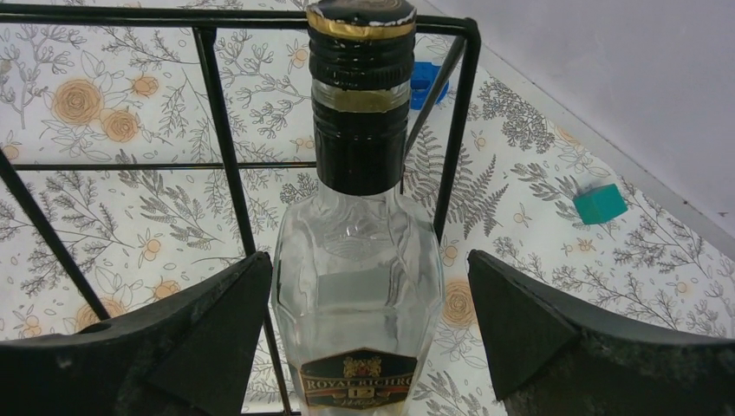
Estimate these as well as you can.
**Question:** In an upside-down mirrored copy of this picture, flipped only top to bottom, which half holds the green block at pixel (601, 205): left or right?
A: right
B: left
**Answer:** A

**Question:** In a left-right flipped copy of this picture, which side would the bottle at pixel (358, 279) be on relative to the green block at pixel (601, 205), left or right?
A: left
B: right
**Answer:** B

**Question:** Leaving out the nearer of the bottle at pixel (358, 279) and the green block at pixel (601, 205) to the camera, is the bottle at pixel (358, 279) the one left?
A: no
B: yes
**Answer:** A

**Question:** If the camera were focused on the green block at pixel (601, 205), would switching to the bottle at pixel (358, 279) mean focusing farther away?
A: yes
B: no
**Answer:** B

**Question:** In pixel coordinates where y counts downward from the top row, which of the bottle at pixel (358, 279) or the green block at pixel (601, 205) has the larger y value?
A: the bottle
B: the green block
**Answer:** A

